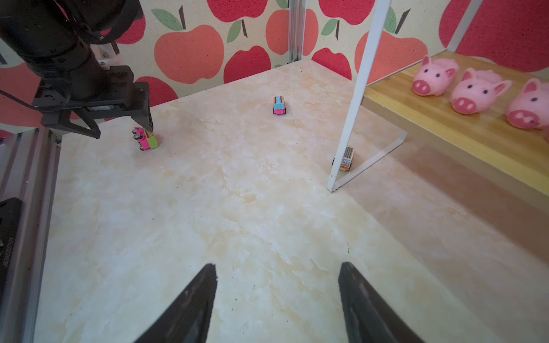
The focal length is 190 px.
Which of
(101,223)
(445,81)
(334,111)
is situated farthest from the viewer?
(334,111)

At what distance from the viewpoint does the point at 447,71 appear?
181mm

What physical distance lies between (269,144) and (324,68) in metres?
0.380

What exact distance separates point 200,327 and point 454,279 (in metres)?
0.303

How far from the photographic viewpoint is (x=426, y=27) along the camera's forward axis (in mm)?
398

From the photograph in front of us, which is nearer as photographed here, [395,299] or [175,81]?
[395,299]

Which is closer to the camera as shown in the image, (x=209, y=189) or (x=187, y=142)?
(x=209, y=189)

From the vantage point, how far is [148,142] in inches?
15.04

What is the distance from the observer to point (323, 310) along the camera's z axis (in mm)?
218

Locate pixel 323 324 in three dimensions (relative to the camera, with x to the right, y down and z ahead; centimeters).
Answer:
(5.0, 16.5, 21.0)

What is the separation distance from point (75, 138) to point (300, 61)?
64.2 centimetres

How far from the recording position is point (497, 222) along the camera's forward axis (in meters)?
0.282

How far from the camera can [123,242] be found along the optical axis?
0.886 ft

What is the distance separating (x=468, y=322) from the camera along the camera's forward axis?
0.686ft

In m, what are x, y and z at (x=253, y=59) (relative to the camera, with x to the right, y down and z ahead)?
(-0.082, -0.328, 0.651)

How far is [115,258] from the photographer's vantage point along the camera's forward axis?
10.11 inches

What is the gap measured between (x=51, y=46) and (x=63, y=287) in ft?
0.851

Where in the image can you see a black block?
[8,237]
